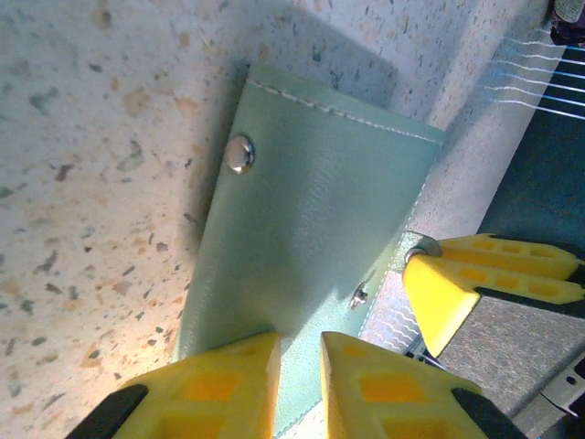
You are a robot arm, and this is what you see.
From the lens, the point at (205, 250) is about 72 millimetres away.
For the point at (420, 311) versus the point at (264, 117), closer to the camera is the point at (264, 117).
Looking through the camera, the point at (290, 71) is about 76 millimetres away.
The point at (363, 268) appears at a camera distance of 128 millimetres.
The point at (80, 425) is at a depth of 54 millimetres.
